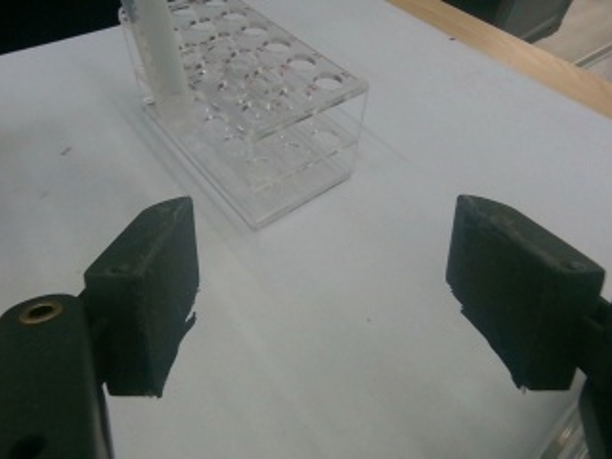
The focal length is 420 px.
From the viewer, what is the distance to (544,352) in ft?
0.247

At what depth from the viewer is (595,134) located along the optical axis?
1.087ft

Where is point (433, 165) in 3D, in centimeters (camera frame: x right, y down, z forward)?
(9.0, -4.6, 29.8)

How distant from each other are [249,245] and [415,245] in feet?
0.328

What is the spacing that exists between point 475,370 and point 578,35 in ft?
7.676

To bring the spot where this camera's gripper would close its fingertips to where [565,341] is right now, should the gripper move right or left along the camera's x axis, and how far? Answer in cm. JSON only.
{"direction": "right", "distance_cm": 4.0}

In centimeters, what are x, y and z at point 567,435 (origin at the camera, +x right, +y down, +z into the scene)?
(11.6, 9.2, 18.7)

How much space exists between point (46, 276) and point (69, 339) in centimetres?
19.4

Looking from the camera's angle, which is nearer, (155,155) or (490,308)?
(490,308)

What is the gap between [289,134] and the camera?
0.260 meters

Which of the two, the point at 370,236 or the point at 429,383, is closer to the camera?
the point at 429,383

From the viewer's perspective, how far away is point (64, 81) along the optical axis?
0.333m

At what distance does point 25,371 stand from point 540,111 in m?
0.390

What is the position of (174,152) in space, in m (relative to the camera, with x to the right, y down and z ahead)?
(-0.093, -0.055, 0.291)

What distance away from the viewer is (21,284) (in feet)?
0.720

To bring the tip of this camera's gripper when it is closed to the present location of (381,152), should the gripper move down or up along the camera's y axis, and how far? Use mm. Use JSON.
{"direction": "up", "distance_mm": 63}

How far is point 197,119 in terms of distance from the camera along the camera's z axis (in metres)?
0.254

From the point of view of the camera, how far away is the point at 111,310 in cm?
7.0

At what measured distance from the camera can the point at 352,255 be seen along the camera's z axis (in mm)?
246

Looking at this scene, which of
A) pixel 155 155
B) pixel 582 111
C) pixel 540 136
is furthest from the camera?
pixel 582 111

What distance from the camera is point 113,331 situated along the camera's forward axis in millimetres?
71

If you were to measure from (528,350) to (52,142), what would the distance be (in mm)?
316

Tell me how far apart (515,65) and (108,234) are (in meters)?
0.417

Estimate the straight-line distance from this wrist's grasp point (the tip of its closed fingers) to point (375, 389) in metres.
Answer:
0.114

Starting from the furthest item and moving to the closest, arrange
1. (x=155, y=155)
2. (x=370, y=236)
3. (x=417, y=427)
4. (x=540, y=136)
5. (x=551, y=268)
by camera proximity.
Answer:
(x=540, y=136) → (x=155, y=155) → (x=370, y=236) → (x=417, y=427) → (x=551, y=268)

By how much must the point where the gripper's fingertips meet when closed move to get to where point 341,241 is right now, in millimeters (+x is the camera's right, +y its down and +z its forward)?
(16, 1, 139)
